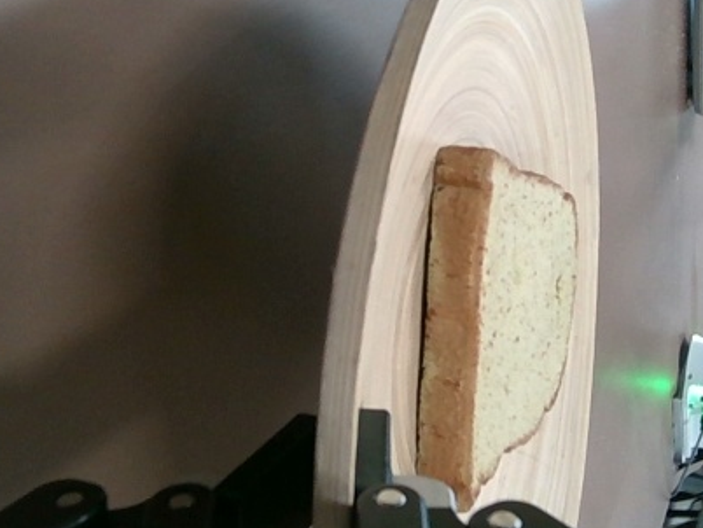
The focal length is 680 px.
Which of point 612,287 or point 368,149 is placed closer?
point 368,149

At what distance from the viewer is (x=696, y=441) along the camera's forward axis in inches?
45.77

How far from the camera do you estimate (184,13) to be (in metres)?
0.21

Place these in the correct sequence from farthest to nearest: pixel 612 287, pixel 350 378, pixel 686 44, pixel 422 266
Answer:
pixel 686 44 > pixel 612 287 > pixel 422 266 > pixel 350 378

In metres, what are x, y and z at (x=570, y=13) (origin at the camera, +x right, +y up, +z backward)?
(0.094, 0.107, -0.279)

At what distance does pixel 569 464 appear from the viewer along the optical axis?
0.36 metres

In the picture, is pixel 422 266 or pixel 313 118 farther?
pixel 313 118

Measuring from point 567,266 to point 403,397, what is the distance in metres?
0.12

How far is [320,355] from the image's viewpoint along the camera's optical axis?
11.40 inches

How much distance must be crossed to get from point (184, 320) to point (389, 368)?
0.235 ft

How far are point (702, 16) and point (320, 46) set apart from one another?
94.1cm

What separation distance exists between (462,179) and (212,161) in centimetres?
8.4

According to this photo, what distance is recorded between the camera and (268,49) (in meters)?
0.25

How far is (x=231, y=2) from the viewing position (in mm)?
231

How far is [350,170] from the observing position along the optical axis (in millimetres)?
297

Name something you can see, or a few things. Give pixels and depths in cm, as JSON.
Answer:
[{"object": "toast", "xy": [511, 299], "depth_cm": 24.1}]

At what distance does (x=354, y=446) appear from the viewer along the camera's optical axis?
0.13m

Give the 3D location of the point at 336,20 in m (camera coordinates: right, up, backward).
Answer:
(-0.006, 0.103, -0.281)
